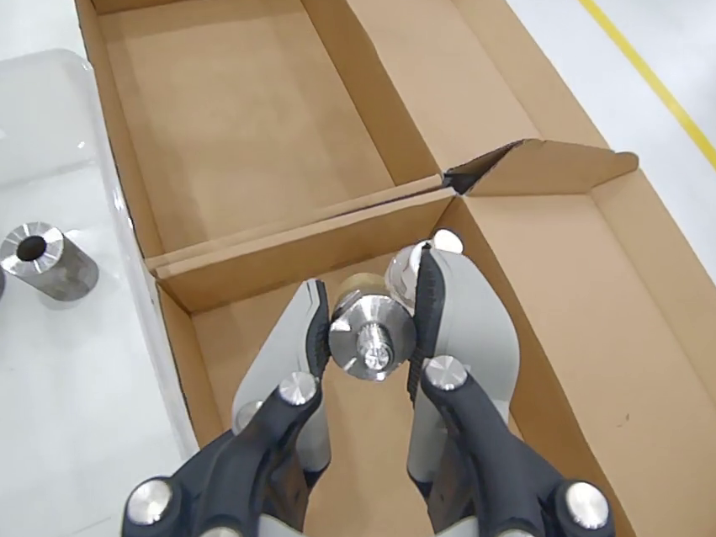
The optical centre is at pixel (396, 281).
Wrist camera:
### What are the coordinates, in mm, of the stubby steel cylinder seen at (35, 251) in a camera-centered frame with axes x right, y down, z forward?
(-230, -20, 253)

